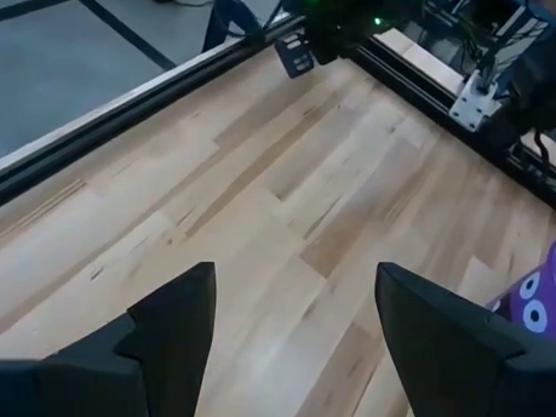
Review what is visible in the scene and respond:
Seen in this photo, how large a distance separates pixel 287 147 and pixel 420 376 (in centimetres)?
43.7

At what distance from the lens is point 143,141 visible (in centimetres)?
43.4

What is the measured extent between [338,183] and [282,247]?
0.422ft

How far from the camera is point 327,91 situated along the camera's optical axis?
597 mm

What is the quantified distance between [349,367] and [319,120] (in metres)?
0.329

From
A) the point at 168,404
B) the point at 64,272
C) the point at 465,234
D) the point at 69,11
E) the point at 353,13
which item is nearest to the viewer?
the point at 168,404

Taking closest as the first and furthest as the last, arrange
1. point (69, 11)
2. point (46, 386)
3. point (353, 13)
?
1. point (46, 386)
2. point (353, 13)
3. point (69, 11)

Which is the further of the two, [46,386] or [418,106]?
[418,106]

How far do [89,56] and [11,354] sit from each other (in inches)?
66.53

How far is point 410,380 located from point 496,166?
0.643 meters

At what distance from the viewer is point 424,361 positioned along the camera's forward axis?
81mm

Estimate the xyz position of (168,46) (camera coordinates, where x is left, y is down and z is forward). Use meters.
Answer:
(0.523, -0.775, 1.869)

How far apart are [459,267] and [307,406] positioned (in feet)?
0.885

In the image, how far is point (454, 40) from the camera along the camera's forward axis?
2.450 m

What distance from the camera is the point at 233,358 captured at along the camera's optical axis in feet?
1.122

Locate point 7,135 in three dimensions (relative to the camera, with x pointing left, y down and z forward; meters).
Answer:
(0.943, -0.256, 1.333)

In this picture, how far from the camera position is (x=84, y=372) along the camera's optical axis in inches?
1.63

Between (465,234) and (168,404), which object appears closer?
(168,404)

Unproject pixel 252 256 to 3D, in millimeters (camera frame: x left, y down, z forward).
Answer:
(26, 49, 403)

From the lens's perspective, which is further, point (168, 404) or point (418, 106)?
point (418, 106)

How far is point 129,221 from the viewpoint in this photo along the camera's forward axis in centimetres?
37.8

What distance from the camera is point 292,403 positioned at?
33.8 centimetres

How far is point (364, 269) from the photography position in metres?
0.441
